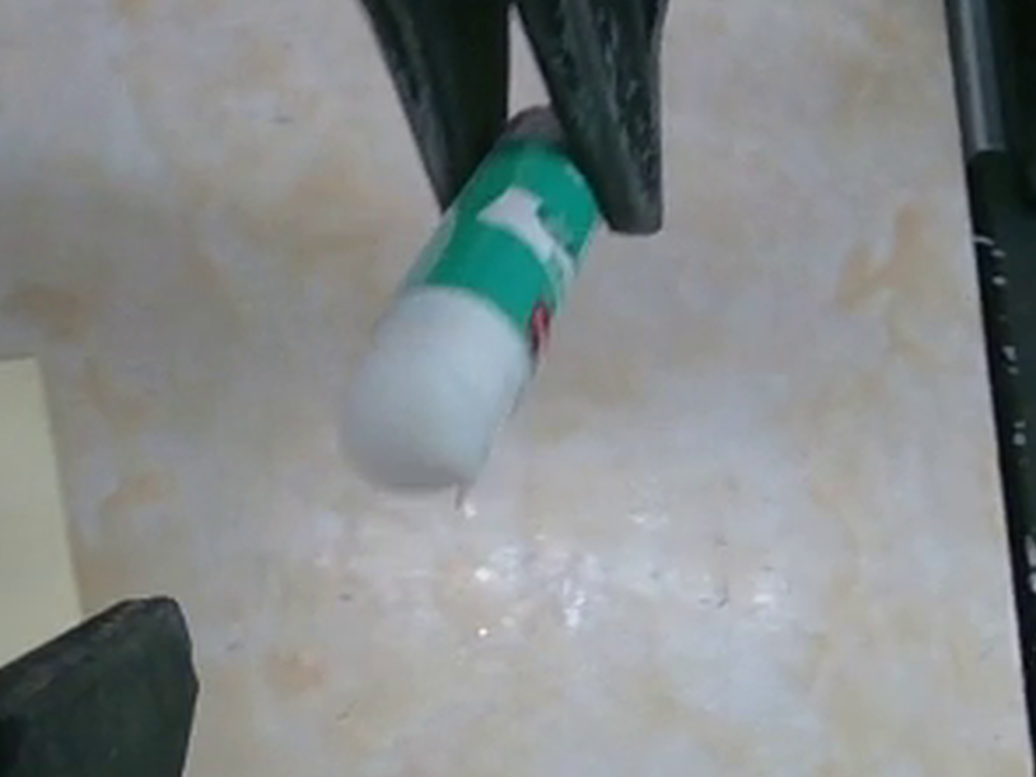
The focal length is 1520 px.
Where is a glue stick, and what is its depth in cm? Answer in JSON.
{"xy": [449, 358], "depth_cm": 16.7}
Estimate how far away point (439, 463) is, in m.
0.166
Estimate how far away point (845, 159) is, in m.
0.488
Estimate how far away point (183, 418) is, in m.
0.386
